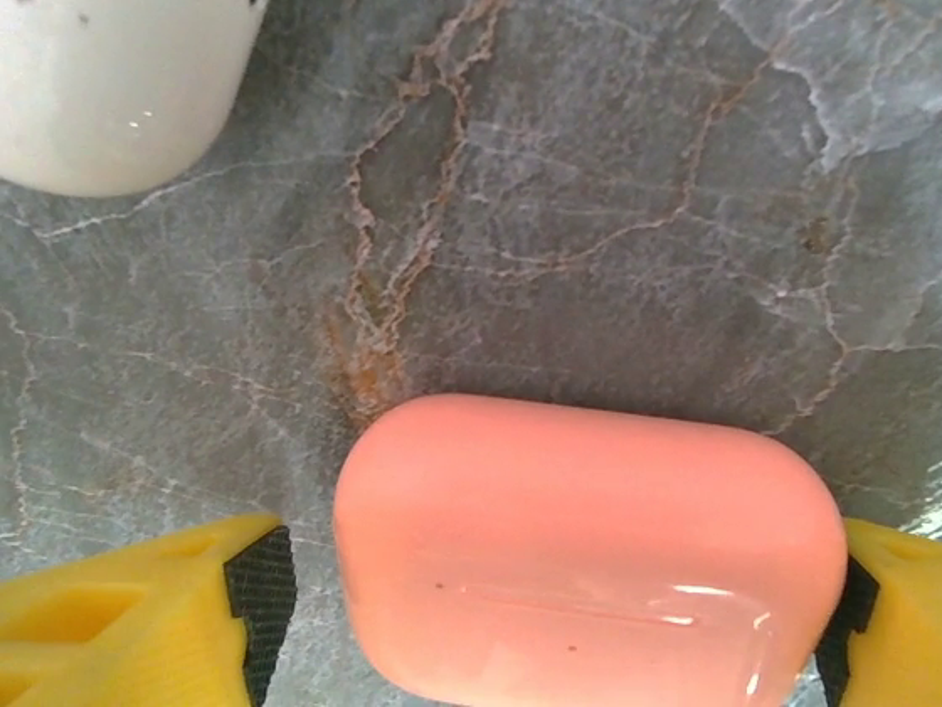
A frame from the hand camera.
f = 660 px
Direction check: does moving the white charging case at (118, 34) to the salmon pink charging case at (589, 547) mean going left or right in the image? right
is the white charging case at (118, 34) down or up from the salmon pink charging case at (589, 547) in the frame up
